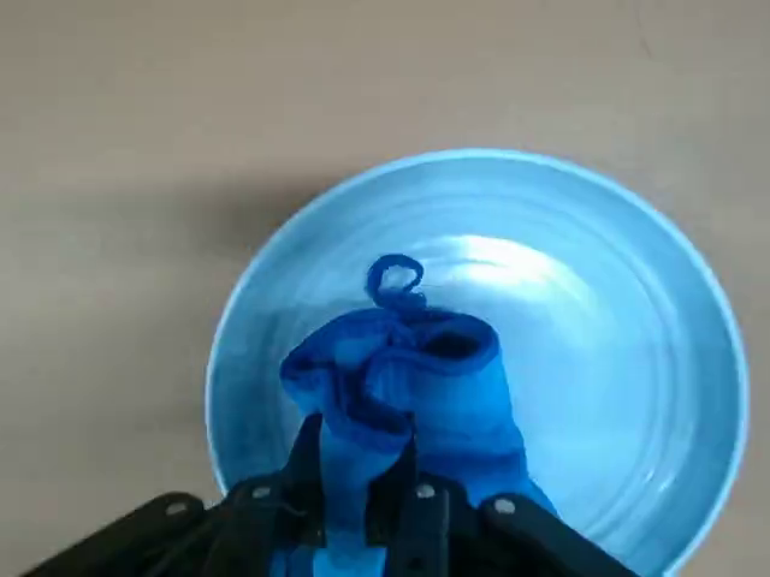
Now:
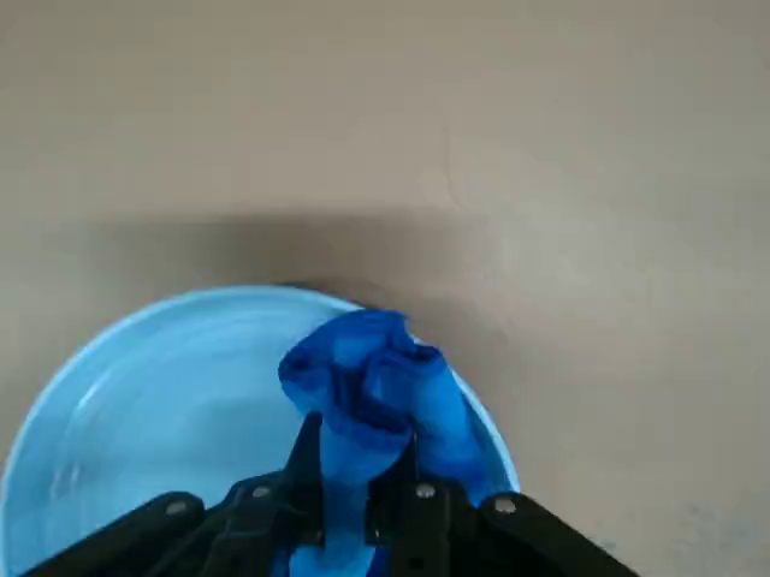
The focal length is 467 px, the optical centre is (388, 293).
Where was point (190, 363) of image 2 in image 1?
[376, 248]
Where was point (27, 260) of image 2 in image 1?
[192, 155]
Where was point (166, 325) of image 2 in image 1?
[359, 204]
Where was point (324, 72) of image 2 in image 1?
out of view
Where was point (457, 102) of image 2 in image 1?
out of view
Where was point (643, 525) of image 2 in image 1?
out of view
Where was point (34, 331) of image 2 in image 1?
[204, 230]
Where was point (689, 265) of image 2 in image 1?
out of view
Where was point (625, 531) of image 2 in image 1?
out of view
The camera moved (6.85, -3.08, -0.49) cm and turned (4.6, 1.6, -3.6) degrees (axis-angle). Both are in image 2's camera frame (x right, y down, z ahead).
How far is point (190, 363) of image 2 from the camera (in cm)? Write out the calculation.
Match in image 1: (376, 248)
Lens distortion: small
Corrected for the turn = (376, 248) rotated by (-4.6, -1.6, 3.6) degrees = (365, 285)
Disparity in x = 365 - 190 = 175 px
Pixels from centre = 365 - 388 = -23 px
Depth = (focal length * move right - pixels from centre * move ahead) / disparity = (467 * 6.85 - (-23) * (-0.49)) / 175 = (3198.95 - 11.27) / 175 = 3187.68 / 175 = 18.2 cm
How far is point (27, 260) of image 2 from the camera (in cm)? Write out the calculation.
Match in image 1: (192, 155)
Lens distortion: small
Corrected for the turn = (192, 155) rotated by (-4.6, -1.6, 3.6) degrees = (189, 181)
Disparity in x = 189 - 27 = 162 px
Pixels from centre = 189 - 388 = -199 px
Depth = (focal length * move right - pixels from centre * move ahead) / disparity = (467 * 6.85 - (-199) * (-0.49)) / 162 = (3198.95 - 97.51) / 162 = 3101.44 / 162 = 19.1 cm
